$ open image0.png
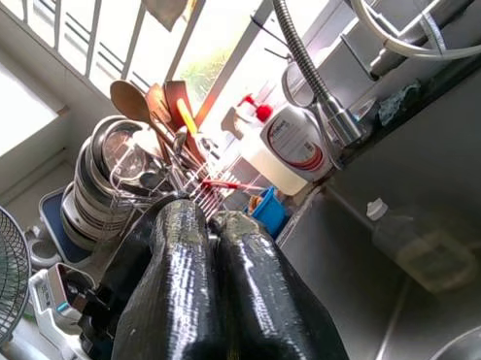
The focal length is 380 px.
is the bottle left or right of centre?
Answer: Right.
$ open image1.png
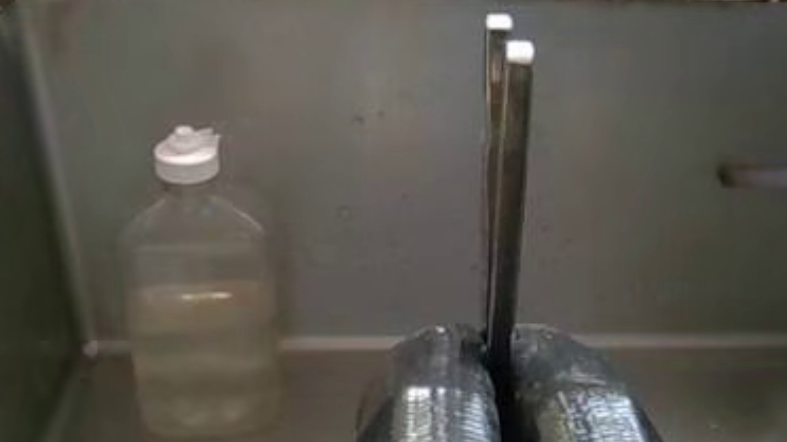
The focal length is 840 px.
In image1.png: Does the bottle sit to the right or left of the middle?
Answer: Left.
